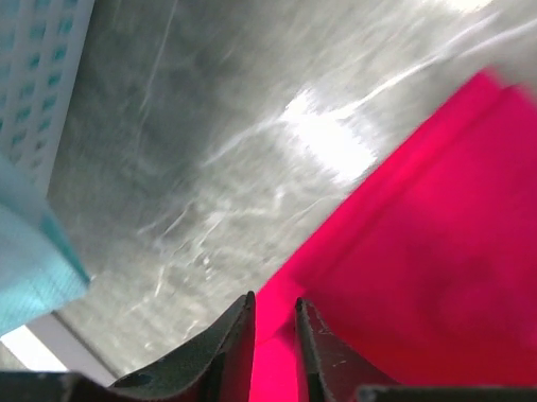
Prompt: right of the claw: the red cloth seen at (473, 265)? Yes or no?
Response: yes

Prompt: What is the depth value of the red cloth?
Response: Its depth is about 0.134 m.

